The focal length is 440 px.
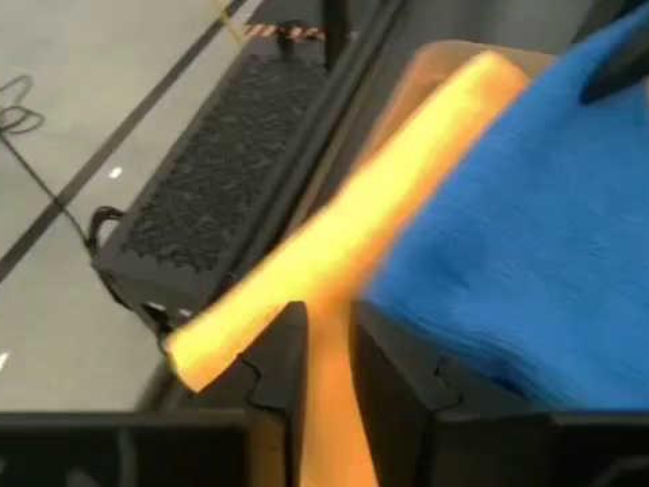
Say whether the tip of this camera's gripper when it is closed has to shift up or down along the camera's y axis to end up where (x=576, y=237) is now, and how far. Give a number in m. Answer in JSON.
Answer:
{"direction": "up", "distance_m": 0.022}

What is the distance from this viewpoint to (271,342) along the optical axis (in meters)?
0.080

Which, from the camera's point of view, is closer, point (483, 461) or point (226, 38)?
point (483, 461)

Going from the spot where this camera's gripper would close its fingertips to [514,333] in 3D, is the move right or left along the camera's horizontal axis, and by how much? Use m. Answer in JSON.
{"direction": "right", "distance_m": 0.047}

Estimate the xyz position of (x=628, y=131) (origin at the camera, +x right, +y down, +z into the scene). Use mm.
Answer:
(106, -39, 162)

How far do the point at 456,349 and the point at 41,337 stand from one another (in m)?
1.431

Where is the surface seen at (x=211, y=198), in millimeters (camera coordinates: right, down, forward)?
(-175, -70, 663)

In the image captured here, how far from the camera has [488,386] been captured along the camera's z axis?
0.218 ft

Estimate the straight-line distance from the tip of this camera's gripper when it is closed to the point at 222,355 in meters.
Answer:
0.028

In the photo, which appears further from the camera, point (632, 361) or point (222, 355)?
point (632, 361)

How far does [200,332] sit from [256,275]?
2.2 cm

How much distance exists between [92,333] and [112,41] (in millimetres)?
1604

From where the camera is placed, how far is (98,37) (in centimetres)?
214.5

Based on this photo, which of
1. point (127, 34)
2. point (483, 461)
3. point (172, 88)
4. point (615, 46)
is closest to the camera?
point (483, 461)

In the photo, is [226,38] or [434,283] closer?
[434,283]

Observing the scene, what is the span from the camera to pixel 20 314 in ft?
4.155

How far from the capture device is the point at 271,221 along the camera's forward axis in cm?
23.6

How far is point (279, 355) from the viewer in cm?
7.5

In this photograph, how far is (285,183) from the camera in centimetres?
25.2

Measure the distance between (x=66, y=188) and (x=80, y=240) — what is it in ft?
0.865

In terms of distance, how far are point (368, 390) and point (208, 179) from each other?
64.1 cm

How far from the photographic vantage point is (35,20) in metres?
2.297

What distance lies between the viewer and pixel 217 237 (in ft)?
2.027

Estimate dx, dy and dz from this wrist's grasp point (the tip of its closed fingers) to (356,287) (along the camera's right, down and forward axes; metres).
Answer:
(0.007, -0.008, 0.009)

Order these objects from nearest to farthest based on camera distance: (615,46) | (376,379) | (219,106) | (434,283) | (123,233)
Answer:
(376,379) < (434,283) < (615,46) < (123,233) < (219,106)

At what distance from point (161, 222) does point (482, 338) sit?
60.9cm

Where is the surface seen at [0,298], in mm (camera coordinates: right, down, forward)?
(-1033, 175, 1303)
